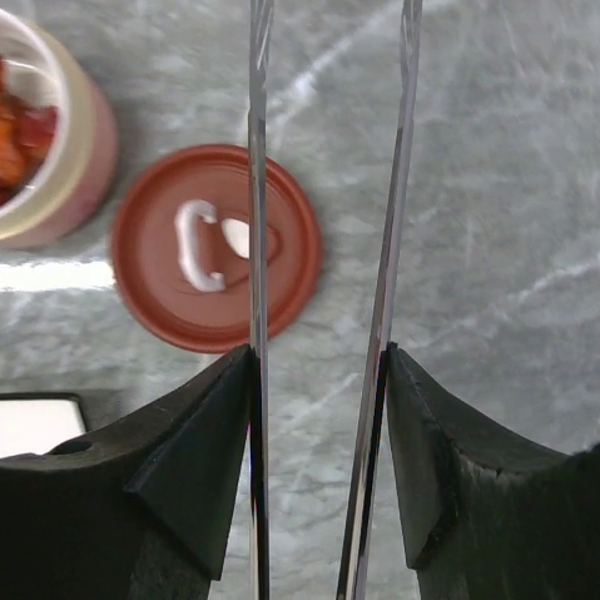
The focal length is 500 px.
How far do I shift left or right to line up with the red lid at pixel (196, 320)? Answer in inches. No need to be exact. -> Left: 3 in
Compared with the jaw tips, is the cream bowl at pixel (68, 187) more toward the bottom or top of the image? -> Top
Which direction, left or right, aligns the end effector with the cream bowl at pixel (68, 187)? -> Left
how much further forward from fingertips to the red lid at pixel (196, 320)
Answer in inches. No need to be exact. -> About 3 in
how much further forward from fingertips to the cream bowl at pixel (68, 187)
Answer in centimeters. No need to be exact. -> About 11 cm
